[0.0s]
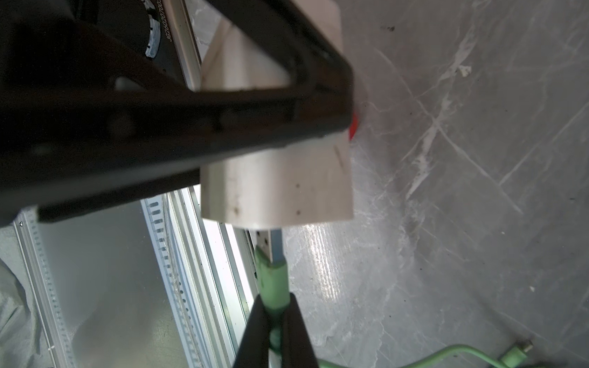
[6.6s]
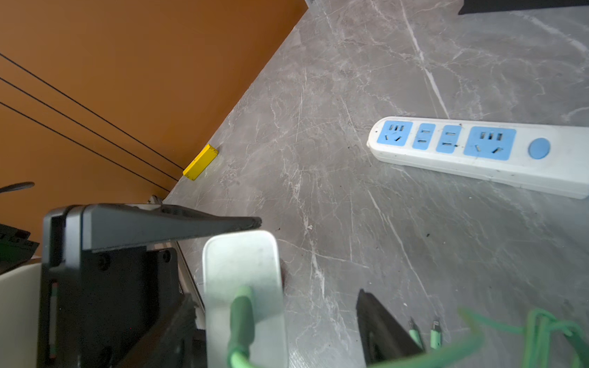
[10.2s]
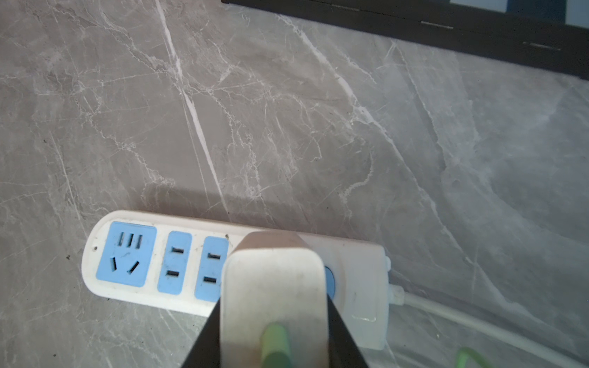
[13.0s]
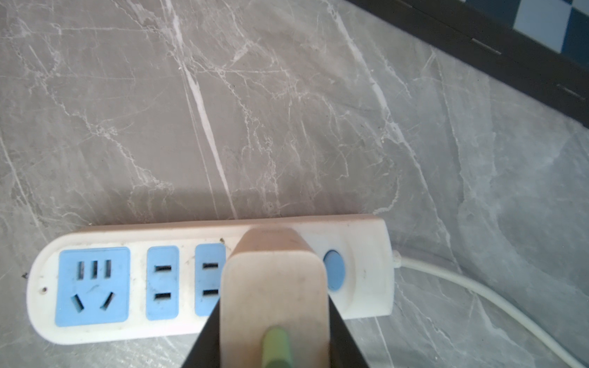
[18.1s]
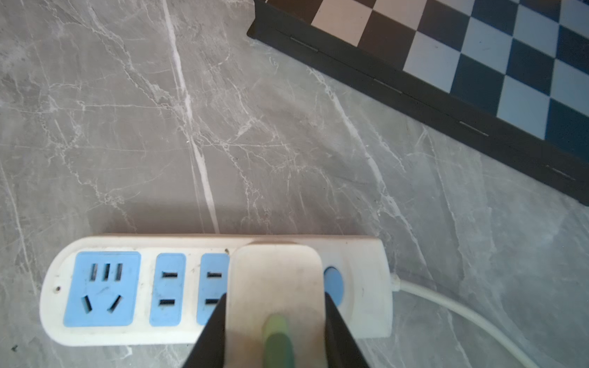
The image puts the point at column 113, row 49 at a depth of 17.2 cm.
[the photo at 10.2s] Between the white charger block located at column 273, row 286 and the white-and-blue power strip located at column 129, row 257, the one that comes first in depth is the white charger block.
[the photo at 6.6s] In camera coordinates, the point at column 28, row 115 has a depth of 40.8 cm.
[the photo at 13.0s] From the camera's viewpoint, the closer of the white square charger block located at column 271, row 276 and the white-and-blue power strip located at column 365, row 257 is the white square charger block.
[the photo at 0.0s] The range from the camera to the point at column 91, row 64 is 7.7 cm.
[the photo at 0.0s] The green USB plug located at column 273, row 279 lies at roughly 7.6 cm from the camera.
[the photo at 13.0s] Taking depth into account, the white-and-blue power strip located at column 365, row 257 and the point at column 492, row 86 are 17.3 cm apart.
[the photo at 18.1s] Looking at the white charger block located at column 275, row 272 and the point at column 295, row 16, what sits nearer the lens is the white charger block located at column 275, row 272.
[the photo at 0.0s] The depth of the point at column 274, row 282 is 7.6 cm.
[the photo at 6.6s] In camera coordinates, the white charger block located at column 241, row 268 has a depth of 9.5 cm.
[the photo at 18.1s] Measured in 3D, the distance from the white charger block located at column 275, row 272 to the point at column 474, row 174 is 20.2 cm.
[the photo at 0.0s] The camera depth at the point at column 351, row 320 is 21.5 cm.
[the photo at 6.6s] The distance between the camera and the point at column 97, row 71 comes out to 44.8 cm.
